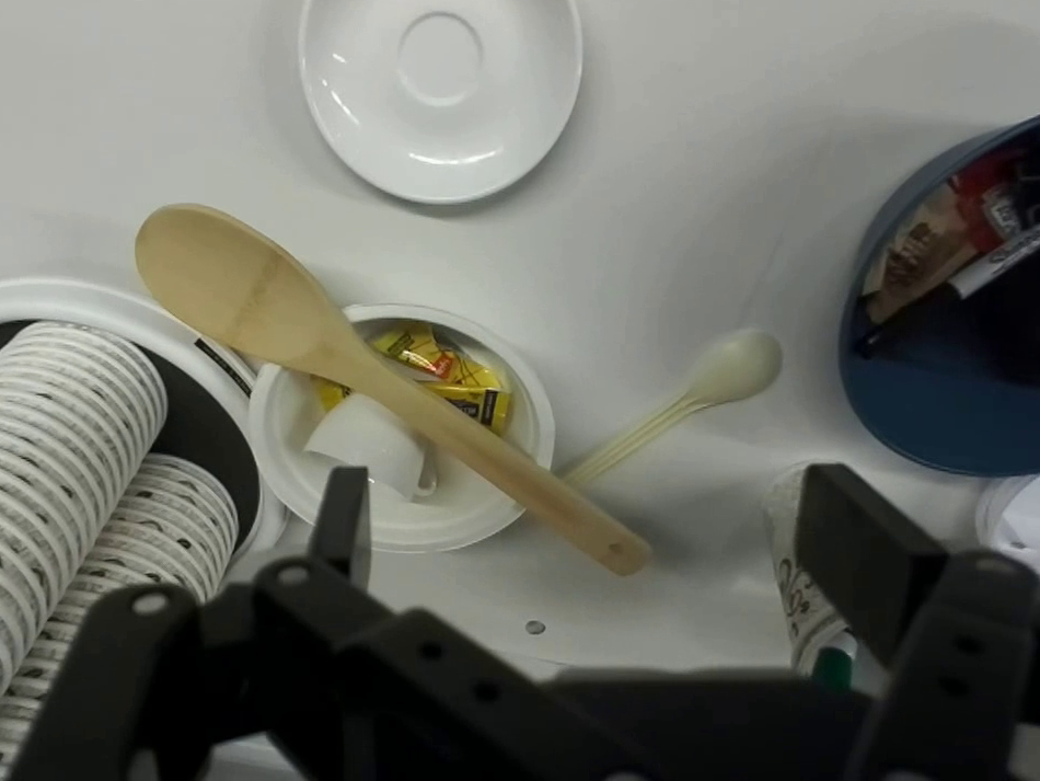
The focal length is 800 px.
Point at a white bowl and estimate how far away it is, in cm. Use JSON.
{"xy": [439, 521], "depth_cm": 44.7}
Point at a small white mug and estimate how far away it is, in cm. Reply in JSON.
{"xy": [361, 437], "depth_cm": 42.8}
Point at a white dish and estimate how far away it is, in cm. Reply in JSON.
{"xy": [439, 70], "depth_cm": 35.2}
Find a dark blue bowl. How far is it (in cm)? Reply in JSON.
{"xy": [970, 423], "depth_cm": 38.7}
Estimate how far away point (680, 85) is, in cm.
35.5
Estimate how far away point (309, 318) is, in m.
0.356
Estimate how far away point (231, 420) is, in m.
0.431
